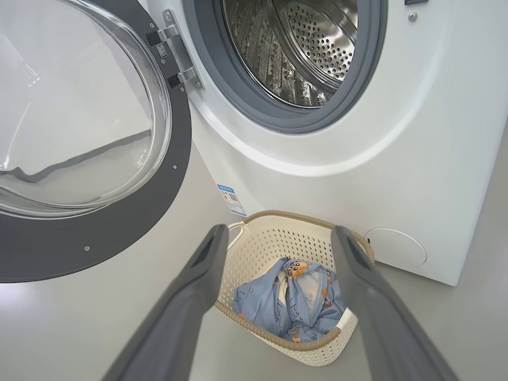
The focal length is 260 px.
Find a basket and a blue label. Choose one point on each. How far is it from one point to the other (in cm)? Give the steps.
Basket: at (304, 346), depth ≈ 32.9 cm
Blue label: at (230, 198), depth ≈ 73.7 cm
Gap across the image ≈ 23.5 cm
Depth gap = 73.7 - 32.9 = 40.8 cm
Straight-line distance = √(gap across the image² + depth gap²) = √(23.5² + 40.8²) = 47.1 cm
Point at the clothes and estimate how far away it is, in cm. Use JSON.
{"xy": [288, 296], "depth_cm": 45.5}
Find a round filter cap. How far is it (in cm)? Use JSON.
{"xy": [395, 248], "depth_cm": 46.0}
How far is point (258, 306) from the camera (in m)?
0.432
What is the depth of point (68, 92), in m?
0.403
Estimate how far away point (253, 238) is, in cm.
57.6
